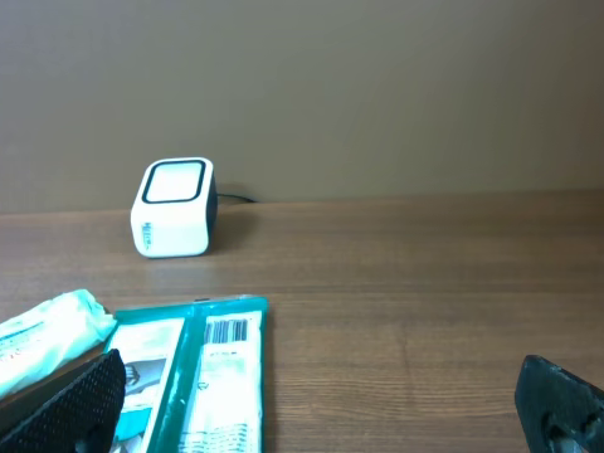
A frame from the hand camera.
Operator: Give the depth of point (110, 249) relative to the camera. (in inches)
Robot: 21.0 in.
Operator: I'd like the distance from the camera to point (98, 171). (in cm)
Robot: 62.6 cm.
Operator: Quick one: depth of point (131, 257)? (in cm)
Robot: 51.1 cm.
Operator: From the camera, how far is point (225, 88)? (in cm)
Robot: 56.2 cm.
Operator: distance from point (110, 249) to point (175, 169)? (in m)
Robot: 0.133 m.
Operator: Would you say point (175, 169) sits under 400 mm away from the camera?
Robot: No.
